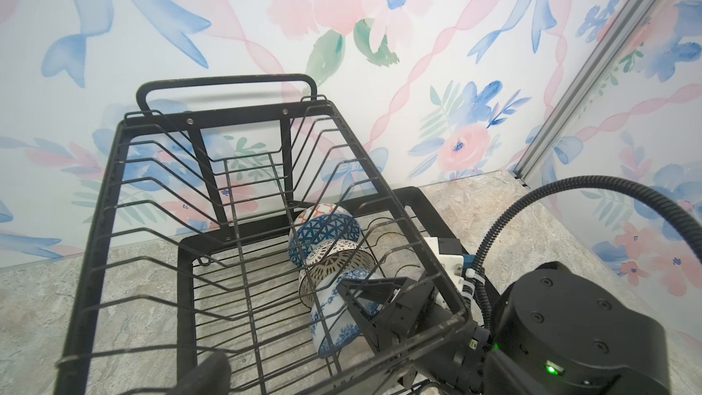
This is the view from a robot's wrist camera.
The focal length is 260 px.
With the gripper at the image centre, which of its sides is more likely to bump the rack seen at x=237, y=316, left or right?
left
Pushing the rack seen at x=237, y=316 from its left side in the image, would it travel toward the edge or the middle of the photo?
the middle
